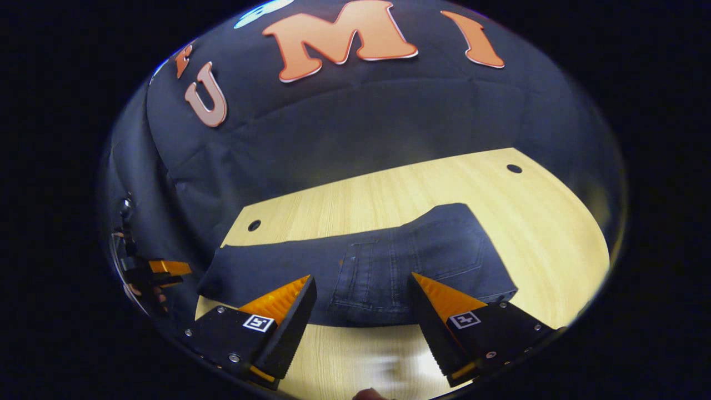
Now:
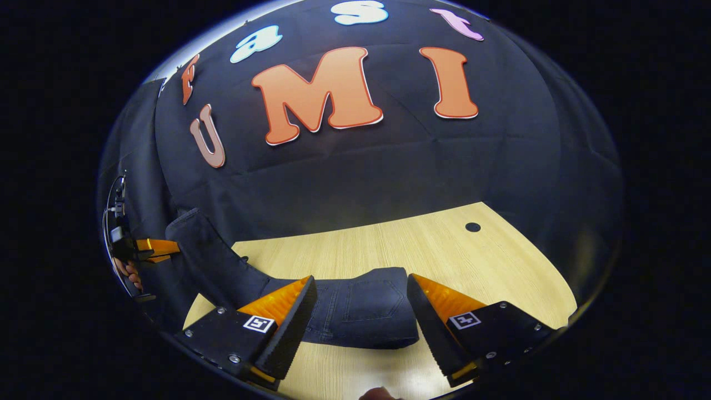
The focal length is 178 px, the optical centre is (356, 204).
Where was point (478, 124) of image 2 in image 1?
[506, 74]
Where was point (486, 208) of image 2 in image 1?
[519, 153]
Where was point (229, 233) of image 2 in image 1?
[235, 199]
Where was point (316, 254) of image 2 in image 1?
[346, 202]
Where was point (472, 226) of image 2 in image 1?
[514, 168]
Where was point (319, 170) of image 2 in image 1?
[346, 105]
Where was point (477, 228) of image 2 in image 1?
[519, 169]
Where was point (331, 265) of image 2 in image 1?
[369, 212]
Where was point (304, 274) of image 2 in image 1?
[337, 229]
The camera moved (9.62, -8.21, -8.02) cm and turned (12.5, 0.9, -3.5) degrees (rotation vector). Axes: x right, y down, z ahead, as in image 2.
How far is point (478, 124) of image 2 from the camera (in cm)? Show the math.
In image 1: (506, 74)
Lens distortion: too large to triangulate
Depth ≈ 41.0 cm
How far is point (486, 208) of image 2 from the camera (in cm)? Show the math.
In image 1: (519, 153)
Lens distortion: too large to triangulate
Depth ≈ 53.3 cm
